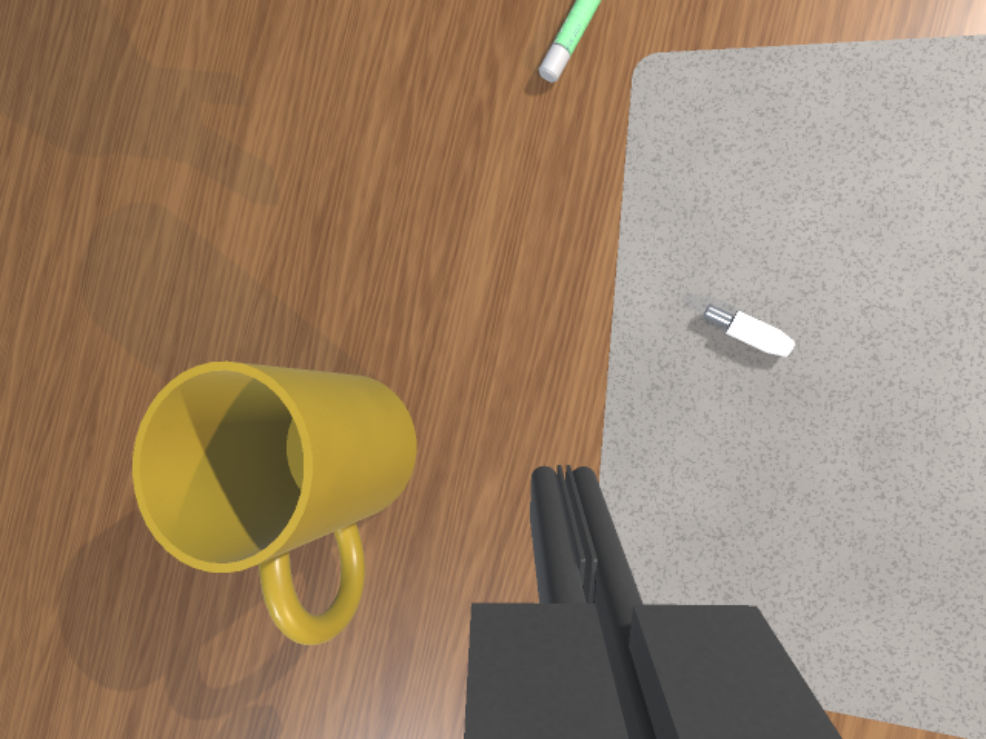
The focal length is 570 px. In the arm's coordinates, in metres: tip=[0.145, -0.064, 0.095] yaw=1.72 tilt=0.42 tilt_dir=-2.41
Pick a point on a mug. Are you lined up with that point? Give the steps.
Mug: at (250, 476)
Going straight down, the gripper lands at: (595, 451)
Offset right in the picture ≈ -0.144 m
Offset up in the picture ≈ -0.013 m
Picture right, in the arm's axes = (cos(yaw), sin(yaw)) = (cos(1.72), sin(1.72)) = (-0.149, 0.989)
Picture up, in the arm's axes = (-sin(yaw), cos(yaw)) = (-0.989, -0.149)
Move = offset right × picture right + offset up × picture up = -0.144 × (-0.149, 0.989) + (-0.013) × (-0.989, -0.149) = (0.034, -0.140) m
Target = tip + move = (0.145, -0.064) + (0.034, -0.140) = (0.179, -0.204) m
Distance to move = √(0.034² + (-0.140)²) = 0.144 m
Lined up (within 0.02 m)? 0.144 ≥ 0.02, so no
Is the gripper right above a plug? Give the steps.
Plug: at (752, 331)
Going straight down, the gripper lands at: (595, 451)
Offset right in the picture ≈ 0.061 m
Offset up in the picture ≈ 0.049 m
Picture right, in the arm's axes = (cos(yaw), sin(yaw)) = (cos(1.72), sin(1.72)) = (-0.149, 0.989)
Picture up, in the arm's axes = (-sin(yaw), cos(yaw)) = (-0.989, -0.149)
Move = offset right × picture right + offset up × picture up = 0.061 × (-0.149, 0.989) + 0.049 × (-0.989, -0.149) = (-0.058, 0.053) m
Target = tip + move = (0.145, -0.064) + (-0.058, 0.053) = (0.087, -0.011) m
Distance to move = √((-0.058)² + 0.053²) = 0.079 m
Lined up (within 0.02 m)? 0.079 ≥ 0.02, so no
